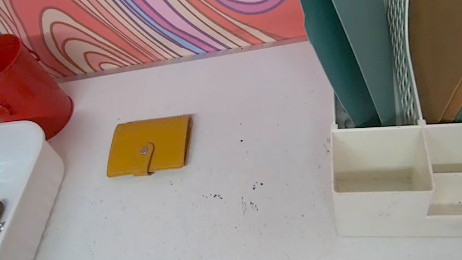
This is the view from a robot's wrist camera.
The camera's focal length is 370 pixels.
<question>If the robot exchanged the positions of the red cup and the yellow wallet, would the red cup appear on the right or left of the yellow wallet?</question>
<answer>right</answer>
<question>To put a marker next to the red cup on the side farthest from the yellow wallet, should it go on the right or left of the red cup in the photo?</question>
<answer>left</answer>
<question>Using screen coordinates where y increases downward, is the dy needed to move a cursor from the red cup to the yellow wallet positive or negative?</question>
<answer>positive</answer>
